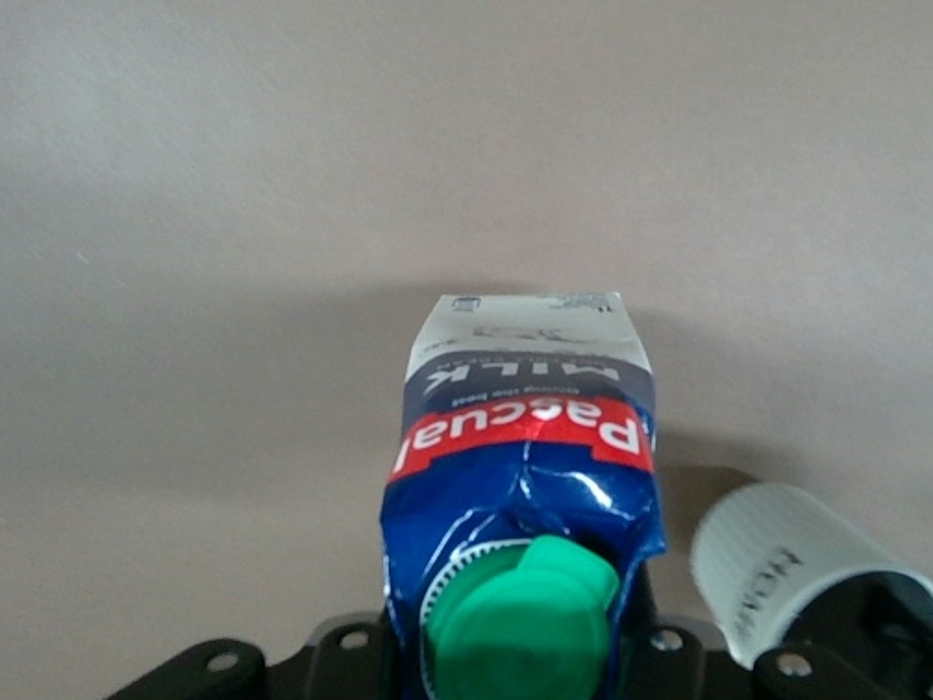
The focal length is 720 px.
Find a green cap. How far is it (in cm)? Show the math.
Location: (517, 630)
Endpoints: (424, 628), (606, 655)
Size in pixels = sqrt((606 - 424)**2 + (655 - 628)**2) = 184 px
True size ~ 2.9 cm
Depth = focal length * true size / size in pixels = 720 * 2.9 / 184 = 11.3 cm
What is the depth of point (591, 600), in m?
0.113
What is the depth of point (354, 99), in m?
0.331
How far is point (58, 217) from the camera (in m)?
0.321
